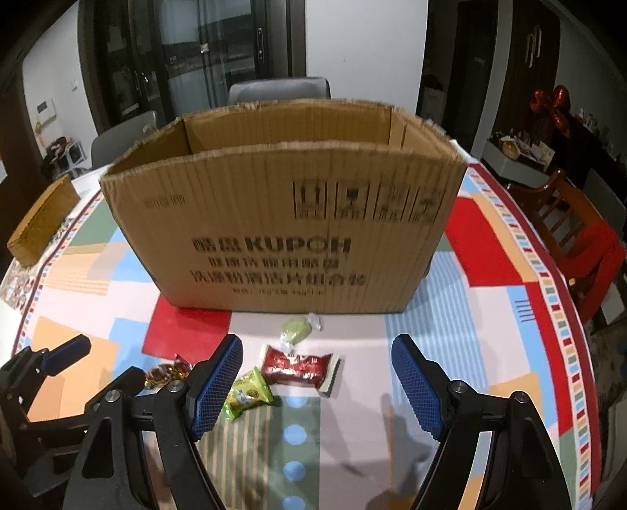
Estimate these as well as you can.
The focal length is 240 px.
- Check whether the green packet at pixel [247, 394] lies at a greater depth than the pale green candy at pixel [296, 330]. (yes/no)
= No.
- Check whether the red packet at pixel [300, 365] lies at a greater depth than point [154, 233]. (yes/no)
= Yes.
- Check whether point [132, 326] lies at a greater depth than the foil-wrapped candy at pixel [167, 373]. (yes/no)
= Yes.
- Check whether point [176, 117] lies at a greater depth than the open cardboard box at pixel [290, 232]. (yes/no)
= Yes.
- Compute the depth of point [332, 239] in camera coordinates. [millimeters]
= 142
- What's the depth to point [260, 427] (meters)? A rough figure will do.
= 0.16
